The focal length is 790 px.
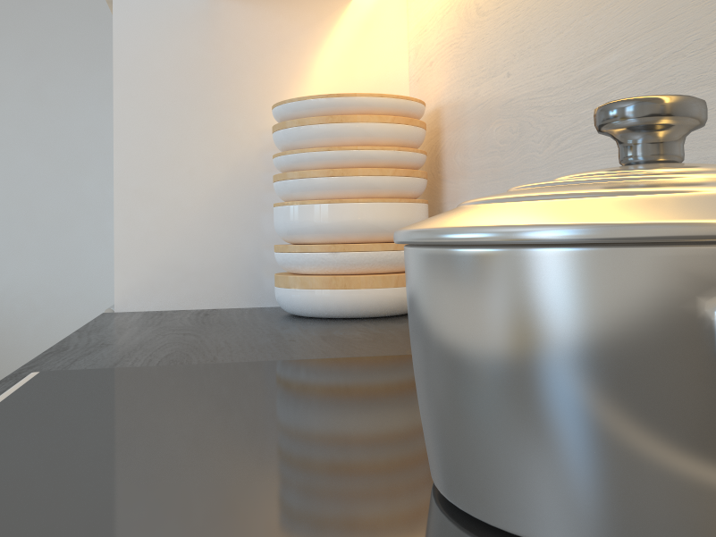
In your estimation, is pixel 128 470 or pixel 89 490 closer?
pixel 89 490

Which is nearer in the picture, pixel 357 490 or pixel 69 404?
pixel 357 490

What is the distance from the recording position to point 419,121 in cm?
130

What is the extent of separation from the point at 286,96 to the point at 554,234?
49.8 inches

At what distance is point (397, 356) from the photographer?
0.84 metres

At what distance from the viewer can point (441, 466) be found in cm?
38

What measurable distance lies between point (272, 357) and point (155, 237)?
676 mm

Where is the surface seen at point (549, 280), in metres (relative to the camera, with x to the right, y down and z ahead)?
(0.07, 0.00, 0.30)

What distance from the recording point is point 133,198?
1461 millimetres

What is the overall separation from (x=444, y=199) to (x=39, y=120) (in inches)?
111

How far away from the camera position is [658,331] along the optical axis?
29cm

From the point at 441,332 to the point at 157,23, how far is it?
1.27 meters

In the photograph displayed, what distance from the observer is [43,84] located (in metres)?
3.59

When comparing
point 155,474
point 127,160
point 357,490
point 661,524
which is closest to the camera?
point 661,524

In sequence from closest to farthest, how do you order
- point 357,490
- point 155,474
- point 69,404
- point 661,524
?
point 661,524 < point 357,490 < point 155,474 < point 69,404

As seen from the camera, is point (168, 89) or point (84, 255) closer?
point (168, 89)

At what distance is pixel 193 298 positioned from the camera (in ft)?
4.88

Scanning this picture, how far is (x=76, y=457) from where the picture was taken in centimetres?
48

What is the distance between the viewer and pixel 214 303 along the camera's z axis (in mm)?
1495

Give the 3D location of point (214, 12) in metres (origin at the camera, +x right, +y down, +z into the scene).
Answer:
(-0.27, -0.49, 1.47)

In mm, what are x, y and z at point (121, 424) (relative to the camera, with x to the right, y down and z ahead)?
(-164, 108, 556)

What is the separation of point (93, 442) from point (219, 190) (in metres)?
1.02
